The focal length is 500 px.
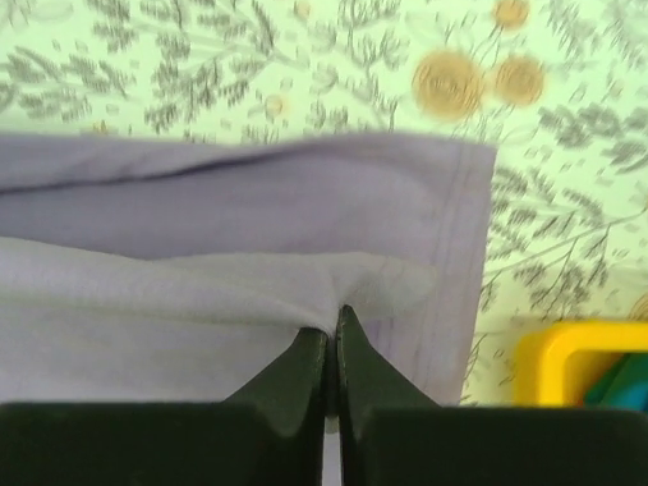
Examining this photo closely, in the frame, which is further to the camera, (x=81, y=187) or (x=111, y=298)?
(x=81, y=187)

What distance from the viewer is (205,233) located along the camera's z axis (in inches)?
10.60

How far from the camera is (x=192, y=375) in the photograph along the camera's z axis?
0.779 feet

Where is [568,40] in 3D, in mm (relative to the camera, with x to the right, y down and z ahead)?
(138, -114, 279)

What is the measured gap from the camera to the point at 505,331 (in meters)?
0.28

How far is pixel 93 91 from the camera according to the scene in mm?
272

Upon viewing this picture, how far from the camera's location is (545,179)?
0.28m

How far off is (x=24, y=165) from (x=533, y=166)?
0.893 feet

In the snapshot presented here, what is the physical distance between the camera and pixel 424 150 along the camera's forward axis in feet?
0.90

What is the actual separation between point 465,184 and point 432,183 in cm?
1.9

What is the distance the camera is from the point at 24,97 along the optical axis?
10.67 inches

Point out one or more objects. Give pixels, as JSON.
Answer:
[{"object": "lavender t-shirt", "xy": [184, 284]}]

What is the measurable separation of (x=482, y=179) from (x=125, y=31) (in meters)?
0.21

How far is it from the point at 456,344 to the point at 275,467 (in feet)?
0.79

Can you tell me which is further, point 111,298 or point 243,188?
point 243,188

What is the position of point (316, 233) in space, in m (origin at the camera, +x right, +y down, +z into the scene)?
(-0.004, -0.005, 0.271)

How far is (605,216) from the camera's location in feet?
0.91
